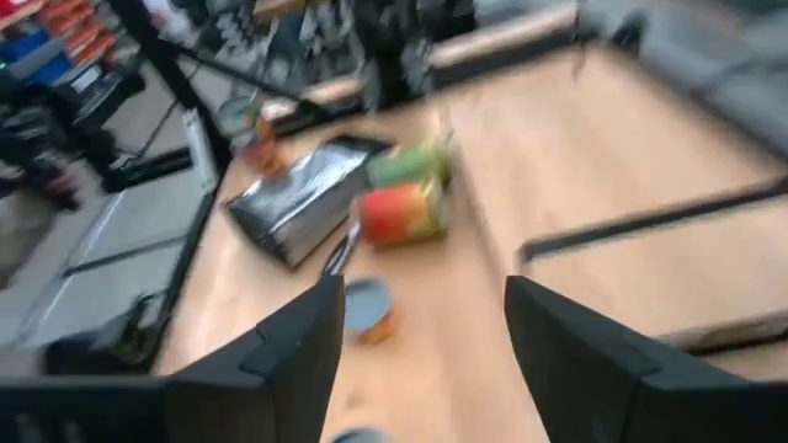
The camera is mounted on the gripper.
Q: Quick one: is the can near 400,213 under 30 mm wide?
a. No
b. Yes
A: a.
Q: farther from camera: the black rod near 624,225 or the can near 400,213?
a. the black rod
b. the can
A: b.
